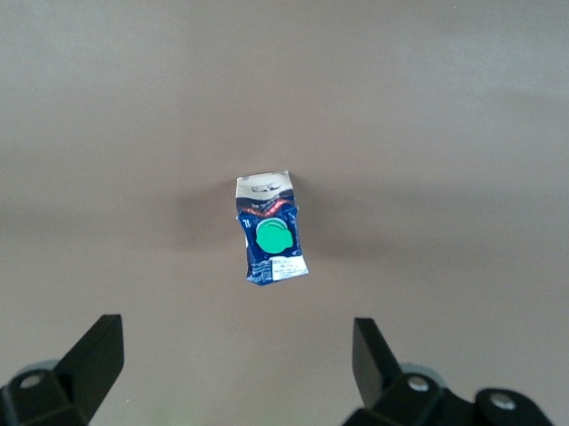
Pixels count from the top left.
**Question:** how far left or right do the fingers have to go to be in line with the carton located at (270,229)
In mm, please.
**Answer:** right: 16

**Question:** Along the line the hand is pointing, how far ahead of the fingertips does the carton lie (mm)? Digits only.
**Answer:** 217

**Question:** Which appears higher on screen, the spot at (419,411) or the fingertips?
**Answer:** the fingertips

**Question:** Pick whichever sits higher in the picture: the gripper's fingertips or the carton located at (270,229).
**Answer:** the carton located at (270,229)

